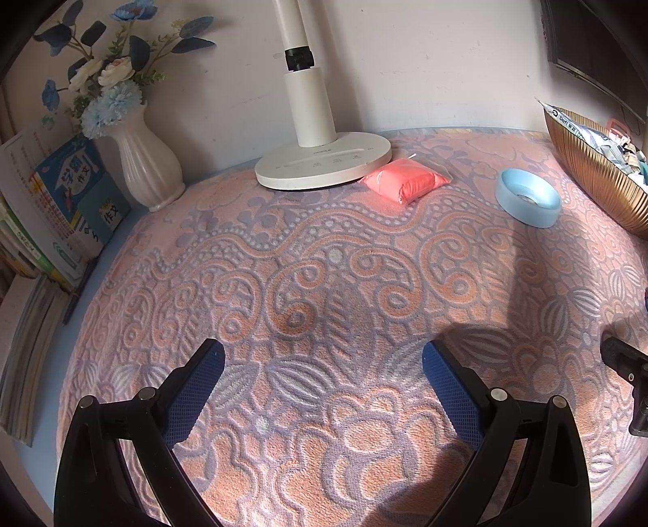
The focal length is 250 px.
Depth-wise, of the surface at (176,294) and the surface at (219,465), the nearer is the surface at (219,465).
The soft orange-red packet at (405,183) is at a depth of 17.0 cm.
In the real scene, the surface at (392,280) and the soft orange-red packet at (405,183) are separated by 7.8 cm, point to point.
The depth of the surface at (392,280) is 14.4 cm.
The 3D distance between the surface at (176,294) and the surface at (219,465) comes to 13.1 cm.
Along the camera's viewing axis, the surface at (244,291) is 16.1 cm out.
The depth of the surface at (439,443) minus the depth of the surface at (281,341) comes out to -5.1 cm.
